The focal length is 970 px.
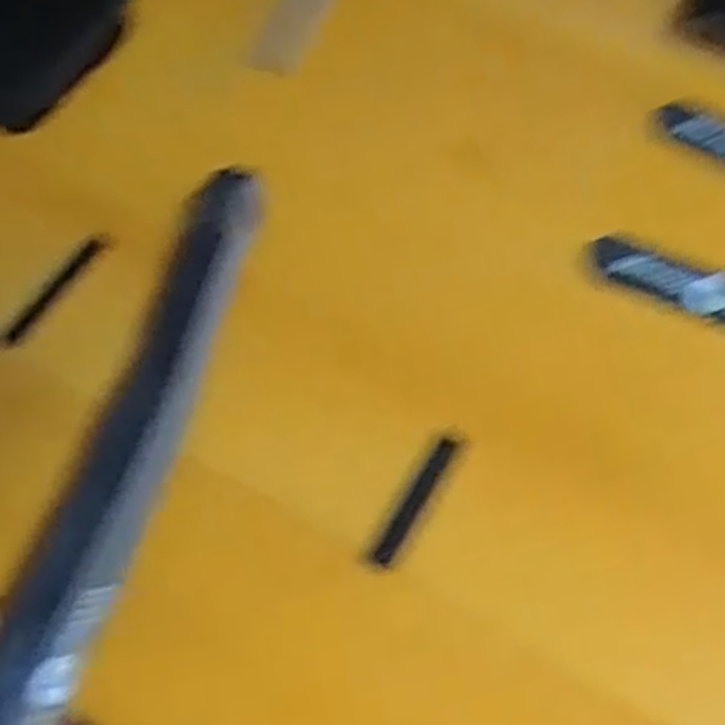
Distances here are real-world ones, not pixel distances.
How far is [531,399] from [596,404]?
0.070ft

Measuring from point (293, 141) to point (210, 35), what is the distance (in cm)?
5.9

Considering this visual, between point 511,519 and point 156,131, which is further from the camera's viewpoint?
point 156,131

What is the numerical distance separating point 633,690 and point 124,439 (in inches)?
6.39

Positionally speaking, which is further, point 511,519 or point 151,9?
point 151,9

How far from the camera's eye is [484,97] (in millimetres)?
383

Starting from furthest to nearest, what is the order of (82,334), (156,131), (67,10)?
(67,10) > (156,131) > (82,334)

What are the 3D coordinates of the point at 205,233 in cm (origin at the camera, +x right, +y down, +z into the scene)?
(-4.8, -4.2, 32.0)

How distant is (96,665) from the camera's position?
294 millimetres

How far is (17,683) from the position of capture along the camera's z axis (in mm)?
272

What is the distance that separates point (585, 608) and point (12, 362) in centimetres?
20.5

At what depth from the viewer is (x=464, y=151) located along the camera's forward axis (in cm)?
37.3

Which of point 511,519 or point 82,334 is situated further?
point 82,334

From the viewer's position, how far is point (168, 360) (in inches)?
11.91

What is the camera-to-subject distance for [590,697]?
27.7 cm

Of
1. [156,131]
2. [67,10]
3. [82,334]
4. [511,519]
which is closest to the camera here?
[511,519]

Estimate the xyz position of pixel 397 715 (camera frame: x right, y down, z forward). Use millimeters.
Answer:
(12, 100, 286)

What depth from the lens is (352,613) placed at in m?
0.295

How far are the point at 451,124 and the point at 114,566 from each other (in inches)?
7.92

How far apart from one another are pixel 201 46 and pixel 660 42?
184 millimetres

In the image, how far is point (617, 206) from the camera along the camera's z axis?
345mm

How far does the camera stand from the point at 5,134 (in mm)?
388

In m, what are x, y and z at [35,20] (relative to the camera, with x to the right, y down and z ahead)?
(-0.154, -0.167, 0.493)
